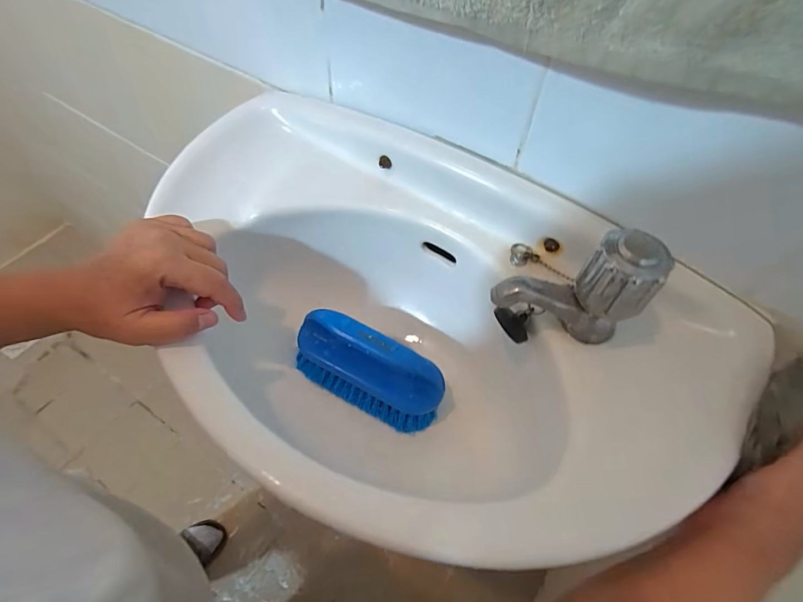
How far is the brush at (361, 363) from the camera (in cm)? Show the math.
Edge pixels: (298, 330), (437, 409)
Actual span across the view ≈ 14.8 cm
Span in the image = √((437 − 298)² + (409 − 330)²) = 160 px
Focal length ≈ 420 px
Distance from the camera = focal length × actual span ÷ span in the image = 420 × 14.8 ÷ 160 = 38.9 cm
